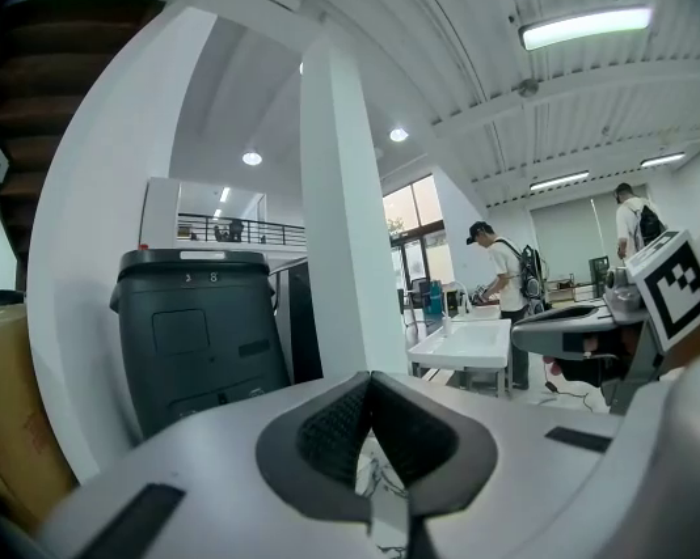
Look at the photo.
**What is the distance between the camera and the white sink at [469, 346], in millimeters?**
872

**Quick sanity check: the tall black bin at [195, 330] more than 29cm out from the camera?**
Yes.

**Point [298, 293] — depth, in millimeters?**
992

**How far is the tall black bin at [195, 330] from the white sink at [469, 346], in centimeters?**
114

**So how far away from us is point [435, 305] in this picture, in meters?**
4.10

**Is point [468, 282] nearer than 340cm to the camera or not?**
No.

